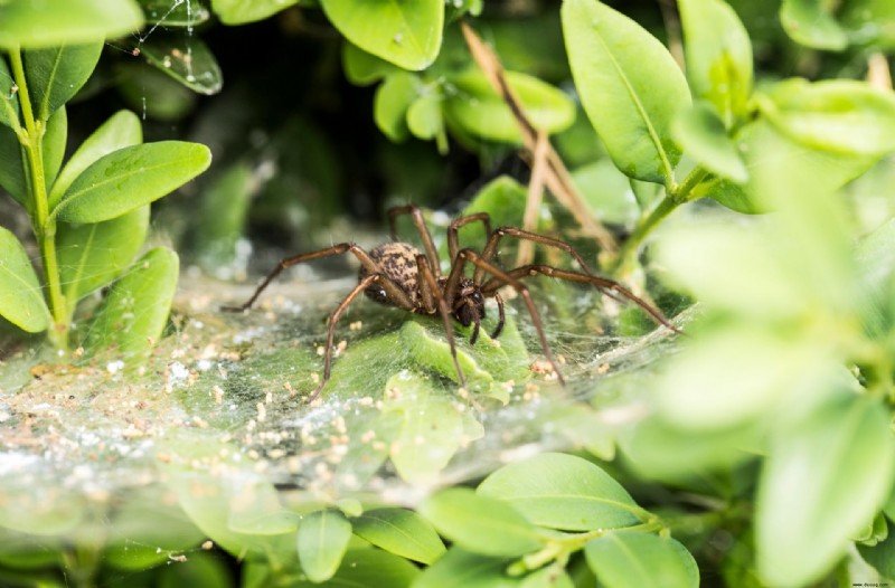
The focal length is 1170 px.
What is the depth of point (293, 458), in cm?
12.6
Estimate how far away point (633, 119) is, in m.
0.13
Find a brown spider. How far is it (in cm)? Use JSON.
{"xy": [452, 290], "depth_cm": 15.9}
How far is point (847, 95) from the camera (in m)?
0.11
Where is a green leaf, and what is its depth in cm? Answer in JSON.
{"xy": [563, 493], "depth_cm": 12.3}
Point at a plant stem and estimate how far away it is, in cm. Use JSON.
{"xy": [40, 205], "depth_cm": 13.4}
